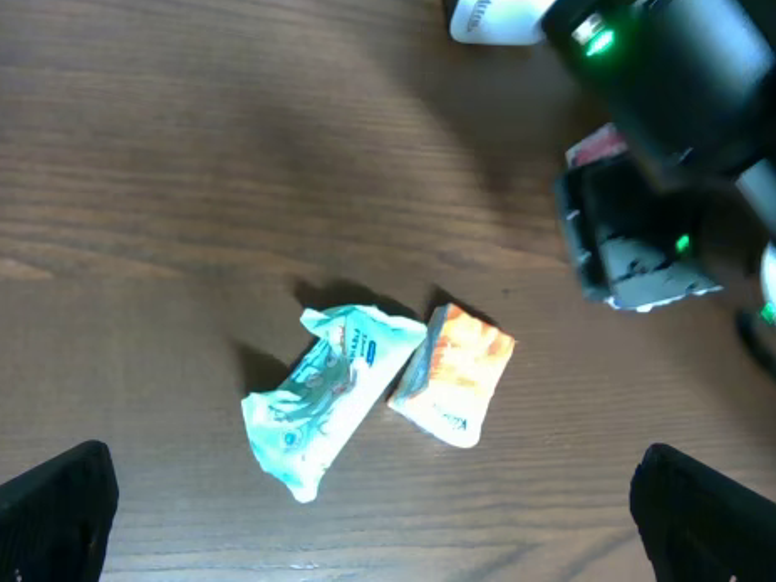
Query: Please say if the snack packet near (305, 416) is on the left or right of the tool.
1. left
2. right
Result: 1.
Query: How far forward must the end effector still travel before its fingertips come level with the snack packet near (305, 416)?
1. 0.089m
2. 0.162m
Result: 2.
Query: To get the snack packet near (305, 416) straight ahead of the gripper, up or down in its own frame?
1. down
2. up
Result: 1.
